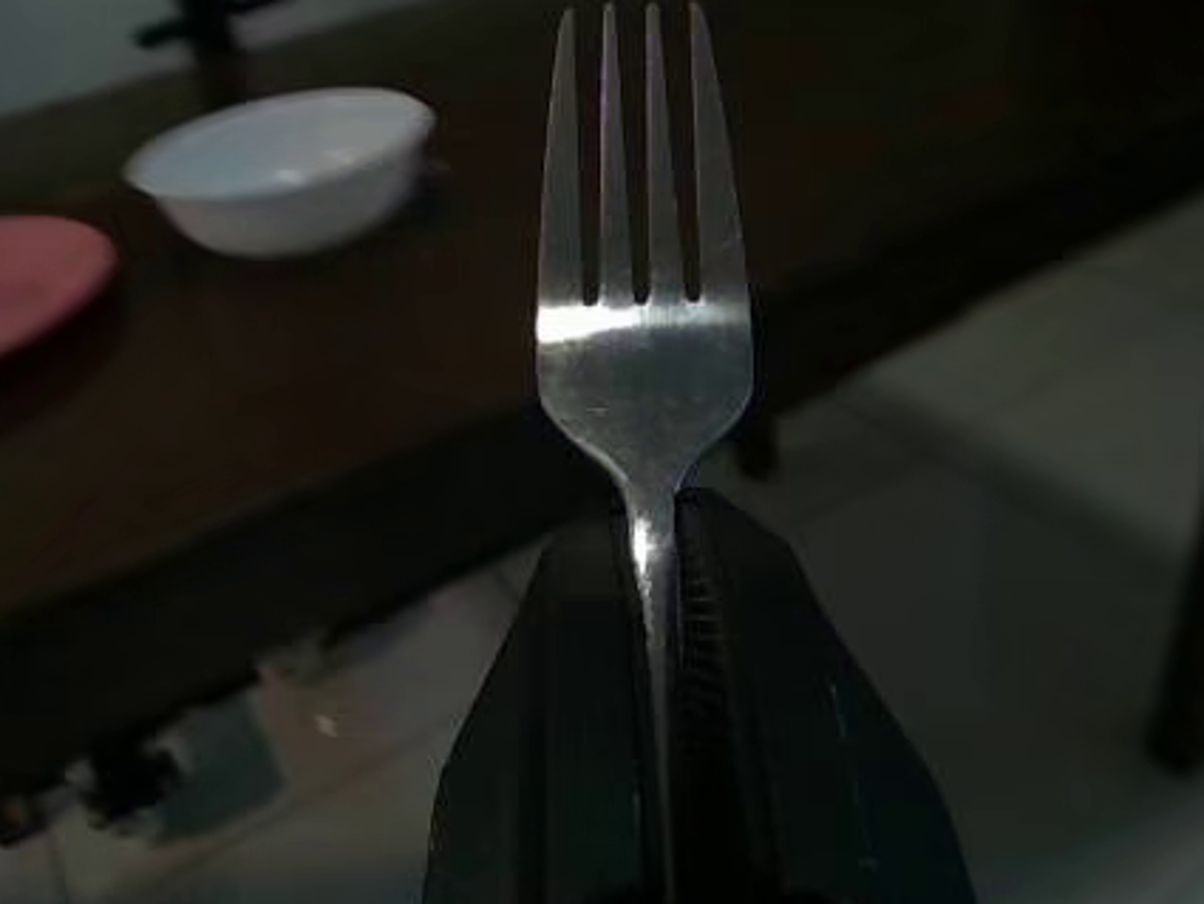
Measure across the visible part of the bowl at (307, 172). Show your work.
Physical size ≈ 12.7 cm
Edge pixels: (148, 195), (420, 156)
Size in pixels = √((420 - 148)² + (195 - 156)²) = 275 px
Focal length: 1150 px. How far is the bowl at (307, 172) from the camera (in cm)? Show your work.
Depth = focal length × physical size / size in pixels = 1150 × 12.7 / 275 = 53.1 cm
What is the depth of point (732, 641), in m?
0.080
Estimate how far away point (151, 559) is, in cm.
35.3
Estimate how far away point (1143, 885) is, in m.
0.920
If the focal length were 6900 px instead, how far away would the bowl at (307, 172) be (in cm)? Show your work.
Depth = focal length × physical size / size in pixels = 6900 × 12.7 / 275 = 318.7 cm
